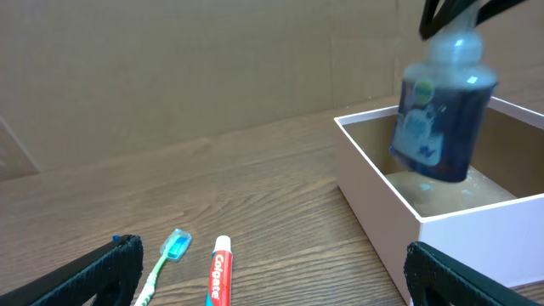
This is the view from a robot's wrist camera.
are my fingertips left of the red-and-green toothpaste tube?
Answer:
No.
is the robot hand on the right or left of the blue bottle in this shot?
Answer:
Left.
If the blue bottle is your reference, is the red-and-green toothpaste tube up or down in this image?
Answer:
Down.
